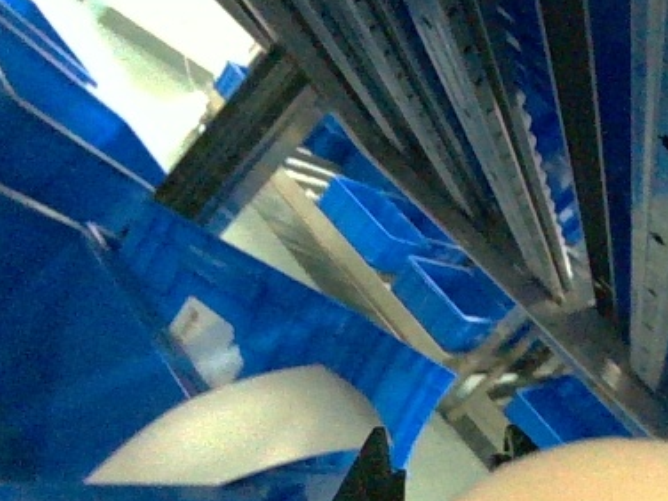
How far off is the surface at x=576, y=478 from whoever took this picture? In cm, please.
7.3 cm
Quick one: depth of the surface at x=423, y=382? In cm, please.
83.0 cm
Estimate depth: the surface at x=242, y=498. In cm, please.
54.0 cm
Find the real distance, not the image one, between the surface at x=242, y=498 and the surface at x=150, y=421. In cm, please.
12.1 cm
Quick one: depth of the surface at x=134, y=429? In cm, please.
62.5 cm
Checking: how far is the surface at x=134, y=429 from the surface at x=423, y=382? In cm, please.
34.4 cm
